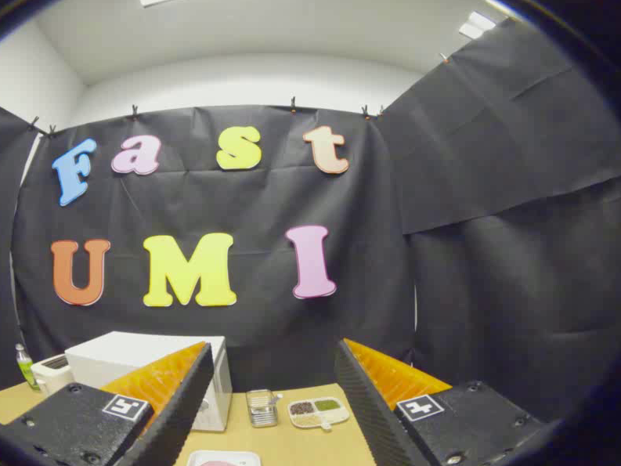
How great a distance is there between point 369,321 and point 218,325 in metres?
0.58

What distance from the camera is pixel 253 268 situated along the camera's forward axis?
87.3 centimetres

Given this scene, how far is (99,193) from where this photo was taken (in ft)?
2.43

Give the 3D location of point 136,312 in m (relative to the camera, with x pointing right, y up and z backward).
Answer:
(-0.622, -0.329, -0.707)

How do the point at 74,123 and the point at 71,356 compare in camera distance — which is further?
the point at 74,123

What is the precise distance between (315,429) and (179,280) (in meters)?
0.71

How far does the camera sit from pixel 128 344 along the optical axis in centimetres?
53.8

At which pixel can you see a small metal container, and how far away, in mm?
[261,407], 505 mm

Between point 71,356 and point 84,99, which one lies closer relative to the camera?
point 71,356

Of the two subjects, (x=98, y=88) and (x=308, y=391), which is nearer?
(x=308, y=391)

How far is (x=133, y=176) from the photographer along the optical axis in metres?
0.82

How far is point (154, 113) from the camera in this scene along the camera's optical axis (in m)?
0.91

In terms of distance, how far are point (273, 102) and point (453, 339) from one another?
1499 mm

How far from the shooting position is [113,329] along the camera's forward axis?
64.9cm

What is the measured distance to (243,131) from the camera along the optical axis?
3.266 ft

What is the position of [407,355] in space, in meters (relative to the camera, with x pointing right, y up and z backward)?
(0.454, -0.592, -0.924)

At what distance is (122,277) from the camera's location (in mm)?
720

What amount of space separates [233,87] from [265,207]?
979 millimetres
